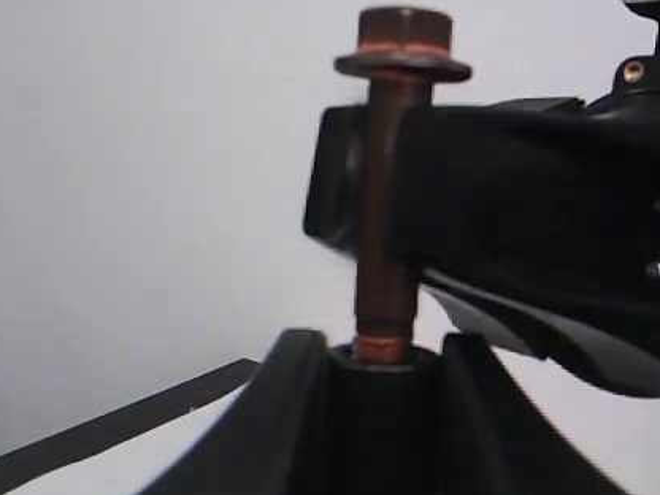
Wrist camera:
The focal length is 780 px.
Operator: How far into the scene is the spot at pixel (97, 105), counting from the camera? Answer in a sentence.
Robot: The range from the camera to the spot at pixel (97, 105) is 1.067 m.
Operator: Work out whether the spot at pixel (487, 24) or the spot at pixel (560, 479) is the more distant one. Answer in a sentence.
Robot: In terms of distance to the camera, between the spot at pixel (487, 24) and the spot at pixel (560, 479) the larger belongs to the spot at pixel (487, 24).
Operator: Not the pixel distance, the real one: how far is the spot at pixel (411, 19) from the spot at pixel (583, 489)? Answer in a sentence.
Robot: The Euclidean distance from the spot at pixel (411, 19) to the spot at pixel (583, 489) measures 0.057 m.
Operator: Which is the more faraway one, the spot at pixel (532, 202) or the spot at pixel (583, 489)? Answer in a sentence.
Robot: Of the pair the spot at pixel (532, 202) and the spot at pixel (583, 489), the one farther out is the spot at pixel (532, 202).
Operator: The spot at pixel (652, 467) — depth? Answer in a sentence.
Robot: The distance between the camera and the spot at pixel (652, 467) comes out to 0.761 m.
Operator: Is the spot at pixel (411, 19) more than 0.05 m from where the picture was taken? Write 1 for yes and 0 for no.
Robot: 1
